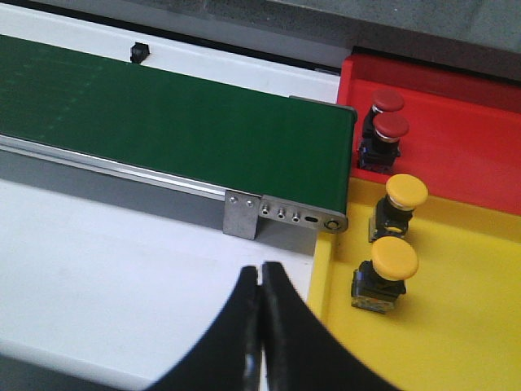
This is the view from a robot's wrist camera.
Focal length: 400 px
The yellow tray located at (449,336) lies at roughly 360 mm from the camera.
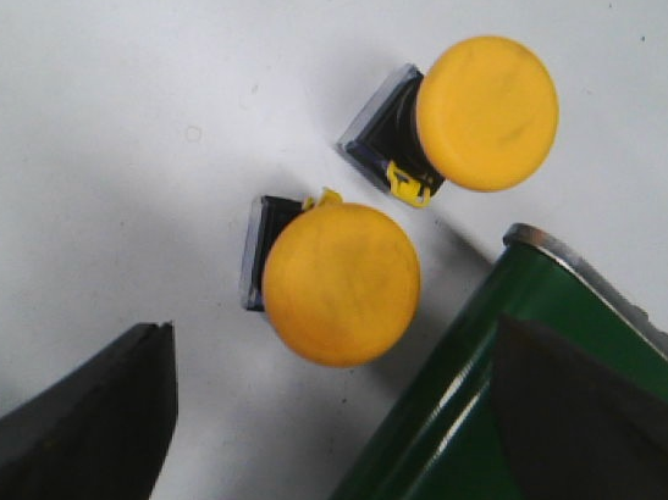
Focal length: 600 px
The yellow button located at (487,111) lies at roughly 149 mm from the camera.
